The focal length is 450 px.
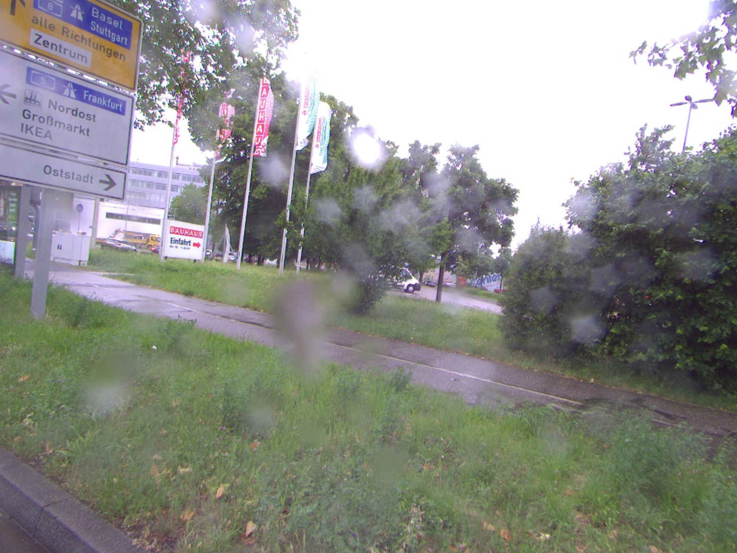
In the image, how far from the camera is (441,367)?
7968 millimetres

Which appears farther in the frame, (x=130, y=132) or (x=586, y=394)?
(x=130, y=132)

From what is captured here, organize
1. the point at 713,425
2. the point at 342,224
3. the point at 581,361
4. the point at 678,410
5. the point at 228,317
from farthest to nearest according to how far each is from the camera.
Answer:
the point at 342,224 → the point at 228,317 → the point at 581,361 → the point at 678,410 → the point at 713,425

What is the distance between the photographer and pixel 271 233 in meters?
49.0

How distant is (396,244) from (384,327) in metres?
2.62

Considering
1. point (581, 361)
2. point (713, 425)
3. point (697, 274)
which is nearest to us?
point (713, 425)

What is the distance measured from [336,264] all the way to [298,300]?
238 centimetres

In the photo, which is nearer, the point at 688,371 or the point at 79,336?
the point at 79,336

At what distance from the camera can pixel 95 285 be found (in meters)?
14.4

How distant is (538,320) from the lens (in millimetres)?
9515

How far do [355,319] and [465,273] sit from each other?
62102 millimetres

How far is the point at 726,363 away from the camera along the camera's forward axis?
7214 mm

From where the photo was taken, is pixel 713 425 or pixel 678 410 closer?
pixel 713 425

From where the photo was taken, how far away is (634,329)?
842 centimetres

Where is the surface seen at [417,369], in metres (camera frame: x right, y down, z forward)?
(0.83, 1.50, 7.59)

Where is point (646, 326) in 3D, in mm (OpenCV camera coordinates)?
(5576, 966, 8778)

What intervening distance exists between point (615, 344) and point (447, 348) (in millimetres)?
3379

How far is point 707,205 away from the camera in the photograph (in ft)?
24.4

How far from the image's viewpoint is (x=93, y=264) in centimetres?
2268

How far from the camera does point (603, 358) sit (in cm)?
951

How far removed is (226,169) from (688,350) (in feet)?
160

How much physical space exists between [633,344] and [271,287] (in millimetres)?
12443

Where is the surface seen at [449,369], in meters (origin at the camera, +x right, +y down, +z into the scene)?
(1.42, 1.56, 7.82)
